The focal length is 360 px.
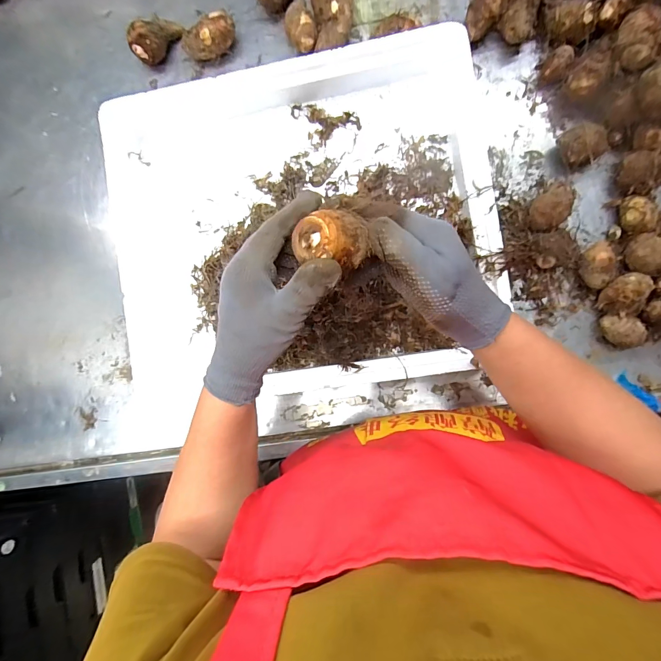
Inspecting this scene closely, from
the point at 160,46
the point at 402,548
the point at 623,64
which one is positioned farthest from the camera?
the point at 160,46

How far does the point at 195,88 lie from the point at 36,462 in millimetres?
547

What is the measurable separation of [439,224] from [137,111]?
400 mm

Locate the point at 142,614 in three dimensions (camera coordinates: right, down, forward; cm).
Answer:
(-10.0, 15.2, 19.1)

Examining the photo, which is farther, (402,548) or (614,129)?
(614,129)

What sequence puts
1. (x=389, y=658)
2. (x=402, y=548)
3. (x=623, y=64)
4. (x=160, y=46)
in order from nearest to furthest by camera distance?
(x=389, y=658) → (x=402, y=548) → (x=623, y=64) → (x=160, y=46)

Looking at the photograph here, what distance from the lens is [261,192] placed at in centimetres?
45.1

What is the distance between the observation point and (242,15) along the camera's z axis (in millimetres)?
479

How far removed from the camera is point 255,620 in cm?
16.1

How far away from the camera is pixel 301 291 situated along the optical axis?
9.90 inches

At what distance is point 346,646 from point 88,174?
23.95 inches

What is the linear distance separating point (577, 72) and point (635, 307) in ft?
0.92

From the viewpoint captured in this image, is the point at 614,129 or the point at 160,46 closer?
the point at 614,129

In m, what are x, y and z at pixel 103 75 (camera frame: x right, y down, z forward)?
(-0.323, -0.362, 0.507)

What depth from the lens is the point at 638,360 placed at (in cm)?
42.6

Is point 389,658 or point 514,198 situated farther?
point 514,198

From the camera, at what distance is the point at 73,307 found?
0.50 m

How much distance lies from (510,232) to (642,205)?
0.14 m

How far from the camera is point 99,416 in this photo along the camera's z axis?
0.49 metres

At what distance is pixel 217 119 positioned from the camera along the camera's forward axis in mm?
447

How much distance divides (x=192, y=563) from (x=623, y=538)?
245 millimetres

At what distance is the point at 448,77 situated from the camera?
0.42 meters

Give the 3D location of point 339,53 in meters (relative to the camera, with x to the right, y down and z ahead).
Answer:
(0.010, -0.320, 0.413)
